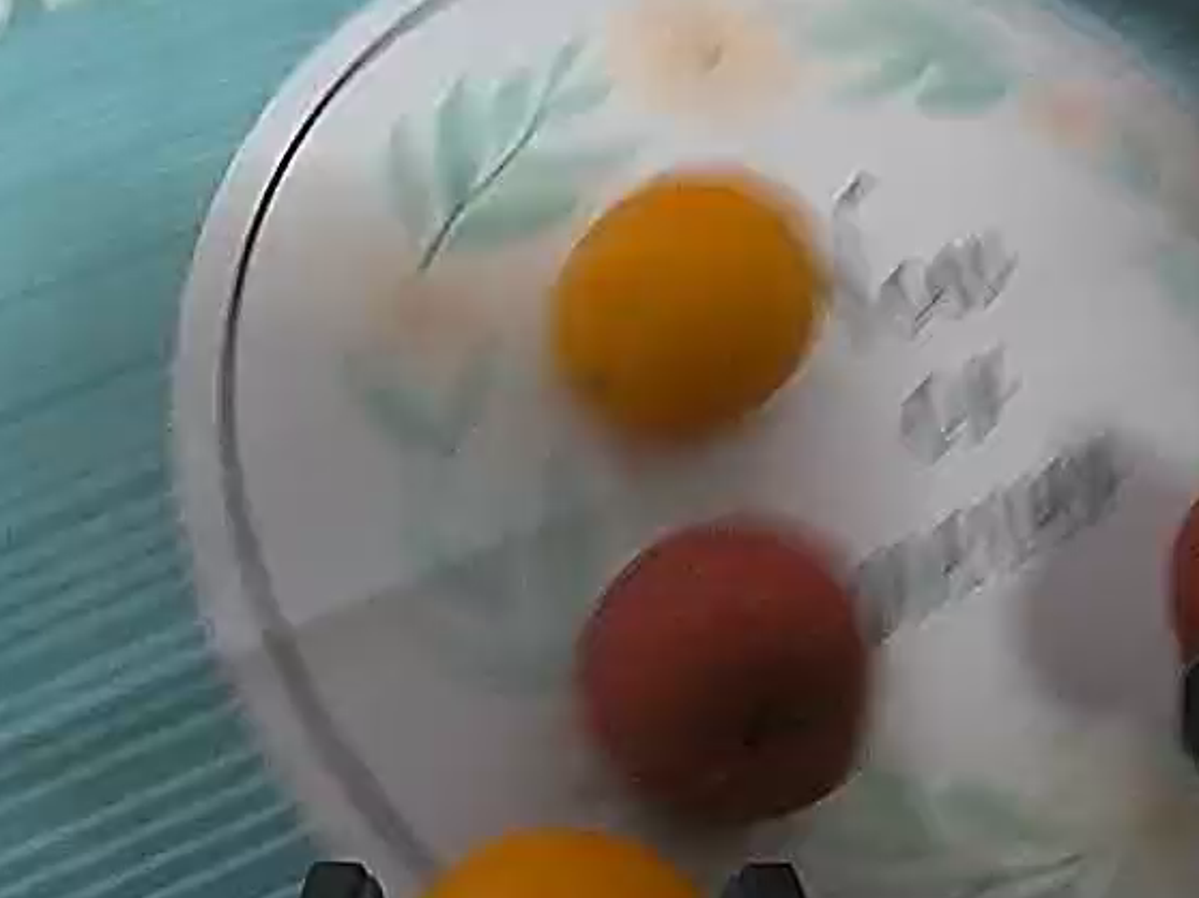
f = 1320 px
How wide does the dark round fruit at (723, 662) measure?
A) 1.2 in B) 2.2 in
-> A
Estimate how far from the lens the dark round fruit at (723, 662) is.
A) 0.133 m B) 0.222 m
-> A
